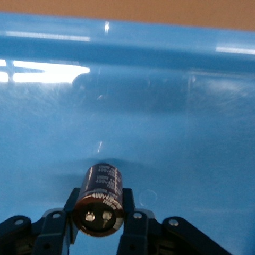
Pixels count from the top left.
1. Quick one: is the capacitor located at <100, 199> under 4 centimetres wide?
Yes.
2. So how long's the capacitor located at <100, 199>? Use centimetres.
~5.2 centimetres.
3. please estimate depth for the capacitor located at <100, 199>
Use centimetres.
~11.8 centimetres.
